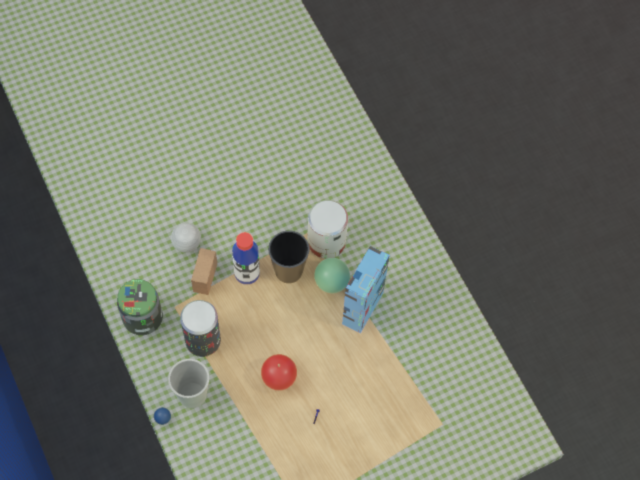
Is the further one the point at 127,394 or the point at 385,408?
the point at 127,394

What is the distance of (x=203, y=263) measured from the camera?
7.543ft

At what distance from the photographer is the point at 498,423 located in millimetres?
2238

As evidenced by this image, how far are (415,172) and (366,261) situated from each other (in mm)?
1224

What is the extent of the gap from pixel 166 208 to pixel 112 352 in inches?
32.69

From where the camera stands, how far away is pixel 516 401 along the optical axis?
2.257 m

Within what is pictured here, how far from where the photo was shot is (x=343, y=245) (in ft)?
7.715

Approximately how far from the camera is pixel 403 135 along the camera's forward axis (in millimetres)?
3423

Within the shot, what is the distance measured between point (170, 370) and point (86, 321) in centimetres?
105.1

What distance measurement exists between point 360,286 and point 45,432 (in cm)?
121.4

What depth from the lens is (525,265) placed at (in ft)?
10.698

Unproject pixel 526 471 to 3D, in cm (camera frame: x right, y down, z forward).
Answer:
(36.7, 41.1, 220.2)

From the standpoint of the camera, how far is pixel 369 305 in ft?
7.355

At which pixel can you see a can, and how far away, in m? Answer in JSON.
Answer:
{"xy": [327, 229], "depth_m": 2.275}

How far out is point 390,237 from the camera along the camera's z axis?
2.394 metres

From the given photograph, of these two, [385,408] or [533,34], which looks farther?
[533,34]

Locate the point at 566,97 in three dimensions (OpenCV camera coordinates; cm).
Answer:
(69.4, -40.1, 348.8)

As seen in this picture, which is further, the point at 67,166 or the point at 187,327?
the point at 67,166
